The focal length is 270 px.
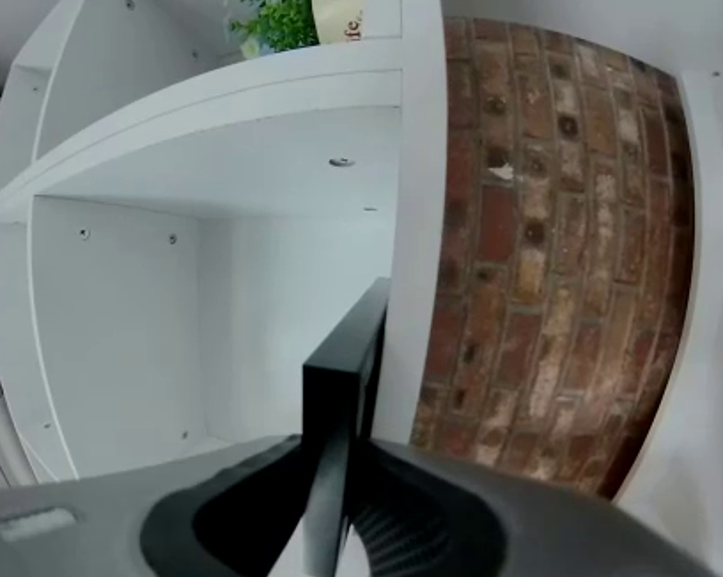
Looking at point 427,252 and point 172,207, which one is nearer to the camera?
point 427,252

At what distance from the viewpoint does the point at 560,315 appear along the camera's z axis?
1.237 ft

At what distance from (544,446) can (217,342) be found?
0.600 meters

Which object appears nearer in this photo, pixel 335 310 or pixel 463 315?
pixel 335 310

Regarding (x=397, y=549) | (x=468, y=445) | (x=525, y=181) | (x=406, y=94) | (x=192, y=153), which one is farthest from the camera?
(x=468, y=445)

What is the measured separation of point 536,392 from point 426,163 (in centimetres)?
45.3

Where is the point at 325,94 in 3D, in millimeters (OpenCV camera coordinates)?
(-12, -77, 95)

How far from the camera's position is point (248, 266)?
0.371m

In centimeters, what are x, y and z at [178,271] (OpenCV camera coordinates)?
(-26.9, -2.9, 34.2)

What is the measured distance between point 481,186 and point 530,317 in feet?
0.682

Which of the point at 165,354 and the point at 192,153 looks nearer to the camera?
the point at 192,153

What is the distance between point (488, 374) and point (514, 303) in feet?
0.383

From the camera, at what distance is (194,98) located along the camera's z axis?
100mm

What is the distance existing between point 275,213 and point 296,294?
0.374ft

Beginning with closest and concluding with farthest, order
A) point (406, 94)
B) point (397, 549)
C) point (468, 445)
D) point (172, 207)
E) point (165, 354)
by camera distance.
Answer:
1. point (397, 549)
2. point (406, 94)
3. point (172, 207)
4. point (165, 354)
5. point (468, 445)

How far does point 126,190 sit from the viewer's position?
7.22 inches

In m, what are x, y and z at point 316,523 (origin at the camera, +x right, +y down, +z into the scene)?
(-0.017, 0.104, 0.093)

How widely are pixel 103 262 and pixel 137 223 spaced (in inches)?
2.64

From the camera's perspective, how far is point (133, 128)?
0.355 feet

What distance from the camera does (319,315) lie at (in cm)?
36.3

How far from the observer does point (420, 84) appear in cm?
8.7

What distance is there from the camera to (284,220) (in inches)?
14.03

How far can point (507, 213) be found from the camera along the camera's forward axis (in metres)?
0.377
